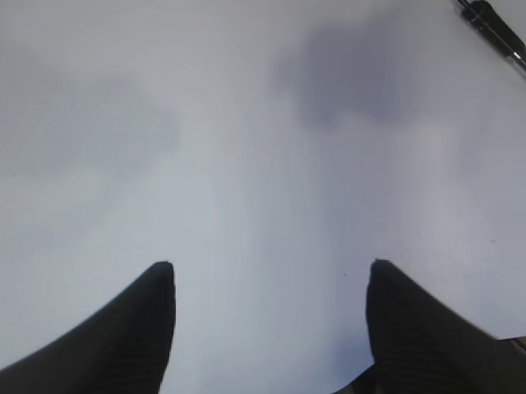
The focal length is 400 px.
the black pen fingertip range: 25 centimeters
